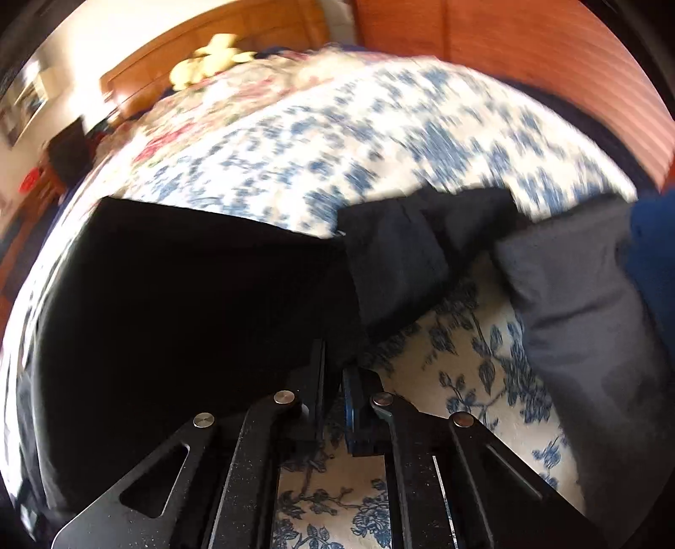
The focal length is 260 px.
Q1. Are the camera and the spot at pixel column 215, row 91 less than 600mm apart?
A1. No

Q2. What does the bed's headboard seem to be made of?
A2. Wood

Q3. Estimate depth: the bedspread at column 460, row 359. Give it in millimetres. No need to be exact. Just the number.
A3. 127

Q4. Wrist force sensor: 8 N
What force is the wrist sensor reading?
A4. 8 N

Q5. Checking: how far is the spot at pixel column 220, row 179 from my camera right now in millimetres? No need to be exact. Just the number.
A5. 300

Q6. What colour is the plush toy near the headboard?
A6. Yellow

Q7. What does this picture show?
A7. A gripper's two black jaws reach toward dark clothing lying on a bed with a floral cover, with a plush toy near the headboard.

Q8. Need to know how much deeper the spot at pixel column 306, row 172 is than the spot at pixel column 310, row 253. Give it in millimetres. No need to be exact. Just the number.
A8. 109

